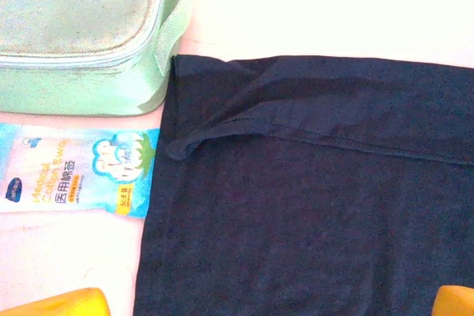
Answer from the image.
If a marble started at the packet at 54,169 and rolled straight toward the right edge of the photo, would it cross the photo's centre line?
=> Yes
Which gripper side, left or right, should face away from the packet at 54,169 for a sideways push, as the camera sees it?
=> Right
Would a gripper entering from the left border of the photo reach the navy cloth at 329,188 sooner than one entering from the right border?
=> No
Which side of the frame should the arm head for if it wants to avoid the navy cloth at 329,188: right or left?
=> Left
